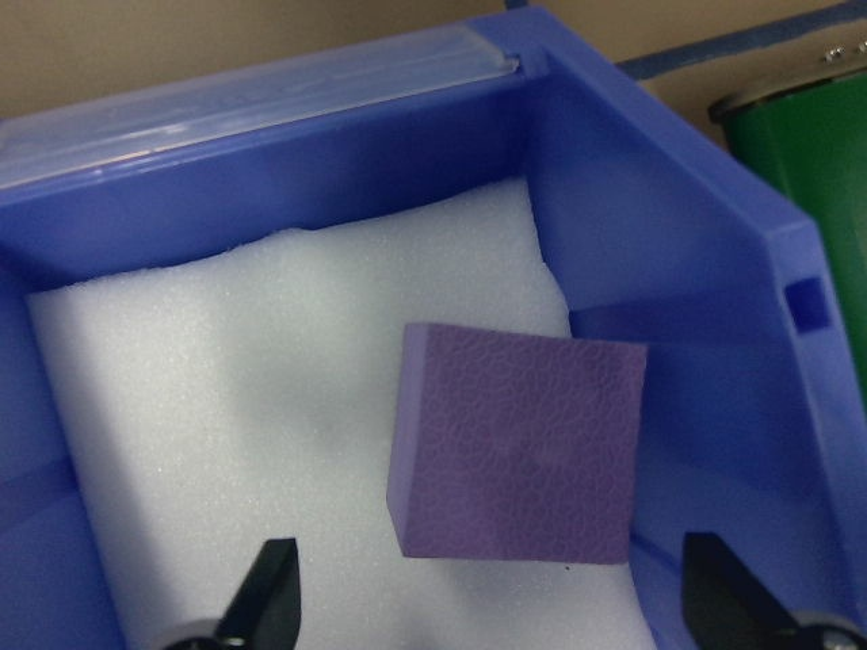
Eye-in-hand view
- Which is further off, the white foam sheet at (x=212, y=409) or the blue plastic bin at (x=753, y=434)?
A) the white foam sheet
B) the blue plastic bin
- A)
